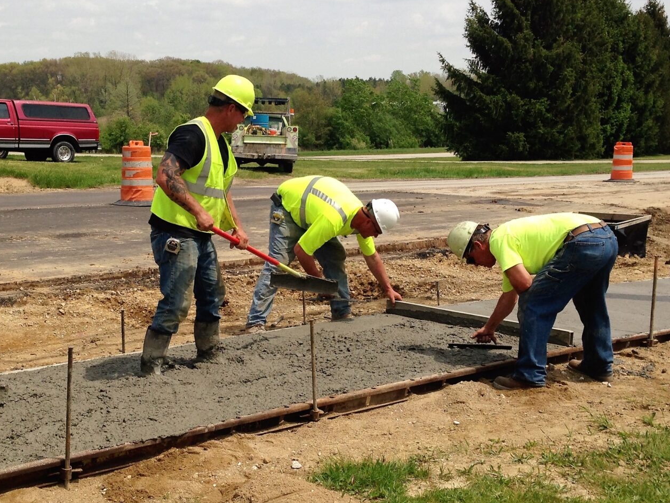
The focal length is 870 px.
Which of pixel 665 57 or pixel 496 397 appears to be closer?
pixel 496 397

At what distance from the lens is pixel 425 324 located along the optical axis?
7624mm

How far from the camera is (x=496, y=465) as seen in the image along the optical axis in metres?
4.74

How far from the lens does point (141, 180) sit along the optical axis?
53.4 feet

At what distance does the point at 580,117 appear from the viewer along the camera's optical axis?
3892 cm

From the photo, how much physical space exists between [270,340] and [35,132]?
2044cm

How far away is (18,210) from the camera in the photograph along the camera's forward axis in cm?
1467

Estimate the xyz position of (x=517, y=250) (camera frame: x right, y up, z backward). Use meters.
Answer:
(1.27, 0.01, -6.19)

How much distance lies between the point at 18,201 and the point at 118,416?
1227 cm

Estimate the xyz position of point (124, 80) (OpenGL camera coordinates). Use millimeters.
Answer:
(-15448, 12478, -63332)

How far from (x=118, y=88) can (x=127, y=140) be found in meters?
23.3

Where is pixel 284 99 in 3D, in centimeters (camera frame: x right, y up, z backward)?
(-161, 481, -2775)

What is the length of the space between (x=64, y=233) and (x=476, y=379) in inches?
317

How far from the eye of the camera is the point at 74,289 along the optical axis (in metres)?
9.22

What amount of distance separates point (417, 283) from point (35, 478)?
7.20m

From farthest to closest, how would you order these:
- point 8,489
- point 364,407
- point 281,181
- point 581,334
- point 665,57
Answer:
point 665,57 > point 281,181 > point 581,334 > point 364,407 > point 8,489

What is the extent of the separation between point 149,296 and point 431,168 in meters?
21.4

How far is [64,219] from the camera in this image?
13811mm

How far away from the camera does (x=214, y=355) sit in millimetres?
6139

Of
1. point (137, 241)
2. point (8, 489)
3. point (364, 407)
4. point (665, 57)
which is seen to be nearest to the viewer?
point (8, 489)

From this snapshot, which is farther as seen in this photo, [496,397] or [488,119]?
[488,119]

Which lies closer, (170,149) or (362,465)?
(362,465)

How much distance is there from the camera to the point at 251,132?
2638cm
